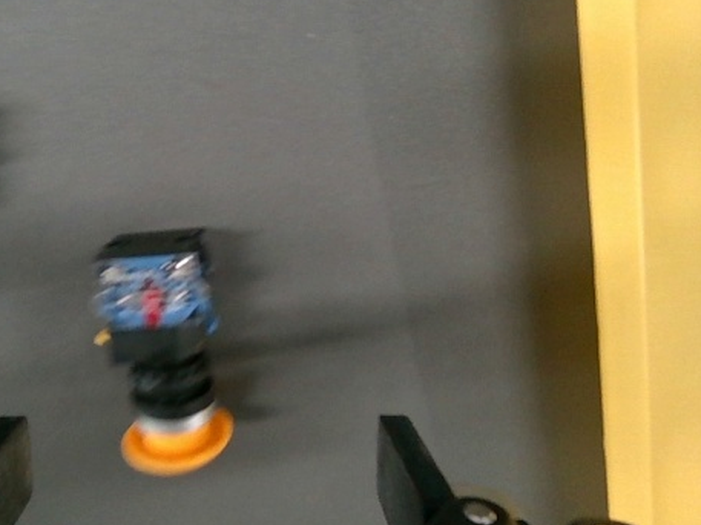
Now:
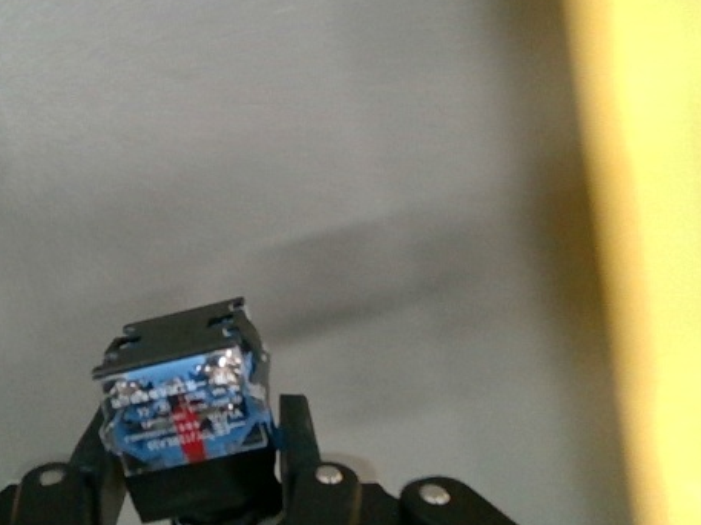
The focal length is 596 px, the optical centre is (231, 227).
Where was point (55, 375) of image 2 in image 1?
[52, 355]
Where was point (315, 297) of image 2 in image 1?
[308, 311]
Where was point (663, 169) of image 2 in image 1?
[653, 230]
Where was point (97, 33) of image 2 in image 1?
[139, 36]
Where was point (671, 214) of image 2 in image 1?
[657, 275]
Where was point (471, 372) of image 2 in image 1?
[451, 407]
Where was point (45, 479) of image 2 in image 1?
on the gripper
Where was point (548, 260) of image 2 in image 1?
[536, 305]
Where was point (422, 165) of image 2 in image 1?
[424, 197]
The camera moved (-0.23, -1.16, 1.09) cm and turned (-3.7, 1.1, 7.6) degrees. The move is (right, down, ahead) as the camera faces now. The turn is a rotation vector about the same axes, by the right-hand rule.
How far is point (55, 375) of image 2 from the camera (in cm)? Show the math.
Match in image 1: (52, 355)
Lens distortion: small
Without the rotation = (52, 355) rotated by (3.7, -1.1, -7.6) degrees = (58, 339)
Parallax in y = 339 - 375 = -36 px
Pixels from centre = 339 - 227 = 112 px
Depth = (focal length × move down - pixels from centre × move ahead) / parallax = (596 × (-1.16) - 112 × 1.09) / (-36) = (-691.36 - 122.08) / (-36) = -813.44 / (-36) = 22.6 cm
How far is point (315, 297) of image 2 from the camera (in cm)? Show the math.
Match in image 1: (308, 311)
Lens distortion: small
Without the rotation = (308, 311) rotated by (3.7, -1.1, -7.6) degrees = (304, 262)
Parallax in y = 262 - 297 = -35 px
Pixels from centre = 262 - 227 = 35 px
Depth = (focal length × move down - pixels from centre × move ahead) / parallax = (596 × (-1.16) - 35 × 1.09) / (-35) = (-691.36 - 38.15) / (-35) = -729.51 / (-35) = 20.8 cm
